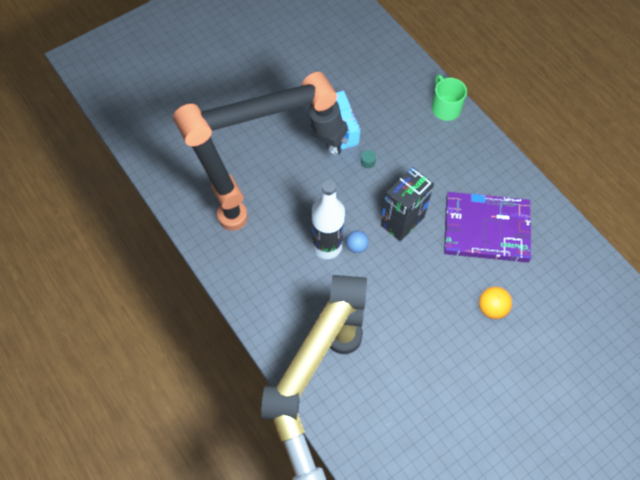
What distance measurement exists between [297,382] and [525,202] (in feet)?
2.617

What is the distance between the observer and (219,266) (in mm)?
1866

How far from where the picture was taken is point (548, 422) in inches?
66.99

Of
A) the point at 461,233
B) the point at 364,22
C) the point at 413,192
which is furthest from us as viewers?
the point at 364,22

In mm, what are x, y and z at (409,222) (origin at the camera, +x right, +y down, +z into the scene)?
(220, -43, 1836)

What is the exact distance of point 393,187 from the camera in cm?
176.6

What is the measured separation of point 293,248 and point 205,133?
0.480 meters

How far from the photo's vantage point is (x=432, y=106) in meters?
2.066

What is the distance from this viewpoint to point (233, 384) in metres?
2.411

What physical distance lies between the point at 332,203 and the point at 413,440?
564 millimetres

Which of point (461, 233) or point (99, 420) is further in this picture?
point (99, 420)

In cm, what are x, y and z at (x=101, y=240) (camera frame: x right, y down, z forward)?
(-77.1, 0.2, 263.3)

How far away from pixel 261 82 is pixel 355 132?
1.118ft

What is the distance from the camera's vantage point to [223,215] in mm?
1890

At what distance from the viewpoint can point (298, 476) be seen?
1513 millimetres

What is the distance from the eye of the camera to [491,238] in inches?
73.80

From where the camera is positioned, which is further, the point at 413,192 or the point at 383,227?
the point at 383,227

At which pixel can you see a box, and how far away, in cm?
(488, 227), 188.8 cm
